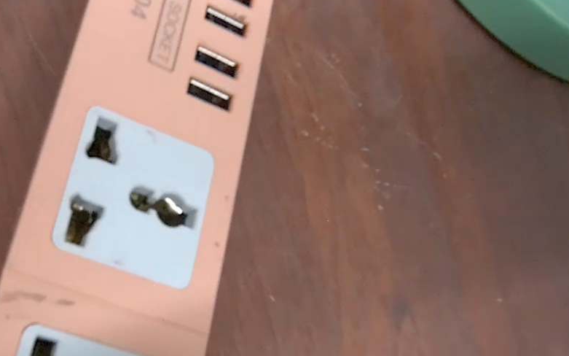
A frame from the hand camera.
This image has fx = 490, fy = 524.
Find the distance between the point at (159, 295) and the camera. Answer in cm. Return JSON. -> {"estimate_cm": 10.3}
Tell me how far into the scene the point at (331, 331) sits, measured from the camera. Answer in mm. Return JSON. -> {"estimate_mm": 165}
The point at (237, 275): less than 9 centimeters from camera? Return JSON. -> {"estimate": false}
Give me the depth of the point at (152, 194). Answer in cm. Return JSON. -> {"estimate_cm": 10.8}
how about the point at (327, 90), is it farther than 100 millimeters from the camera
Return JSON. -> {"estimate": true}
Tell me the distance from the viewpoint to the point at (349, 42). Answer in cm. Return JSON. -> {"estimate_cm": 20.1}
